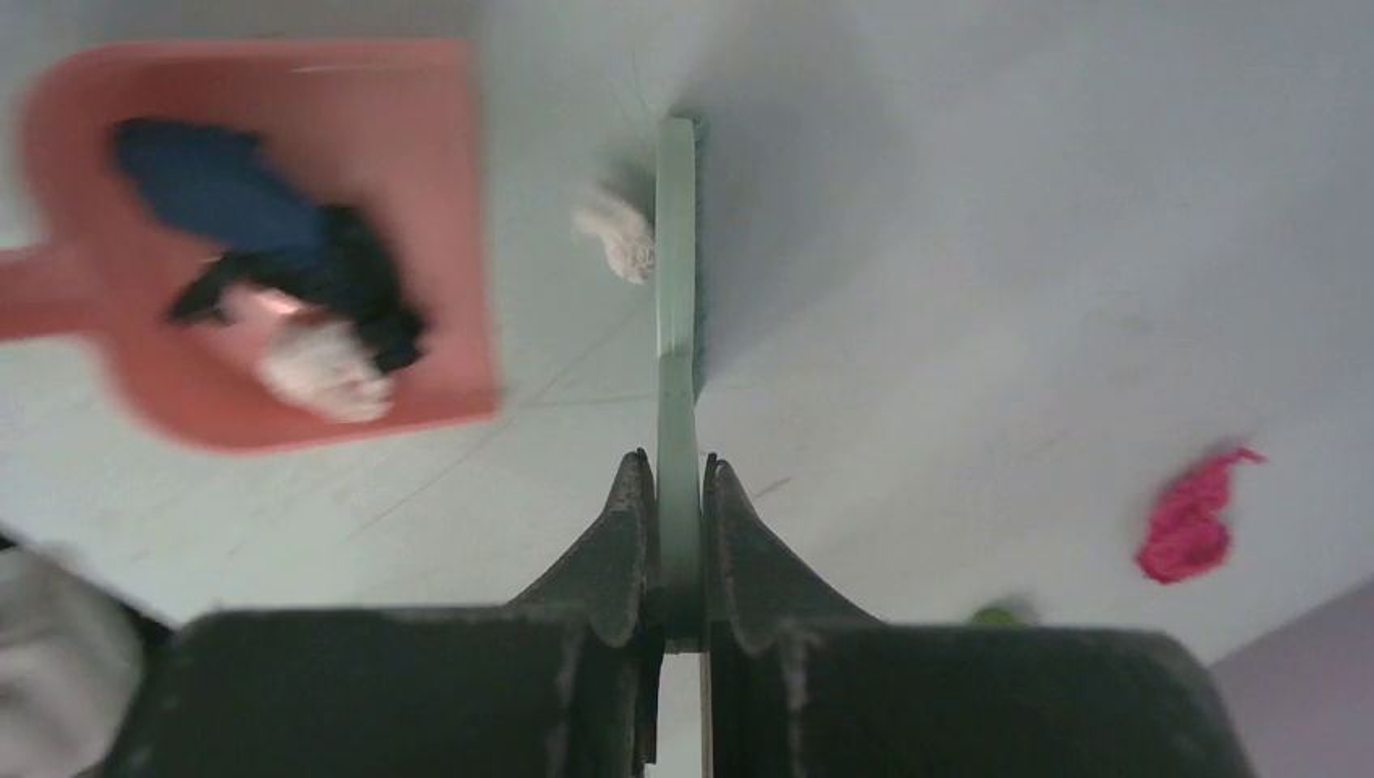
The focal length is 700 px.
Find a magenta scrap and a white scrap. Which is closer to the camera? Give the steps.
Magenta scrap: pixel (1191, 519), depth ≈ 37.2 cm
White scrap: pixel (616, 232), depth ≈ 27.2 cm
Depths: 27.2 < 37.2
Closer: white scrap
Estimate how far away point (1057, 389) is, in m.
0.335
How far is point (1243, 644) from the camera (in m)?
0.450
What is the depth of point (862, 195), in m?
0.278
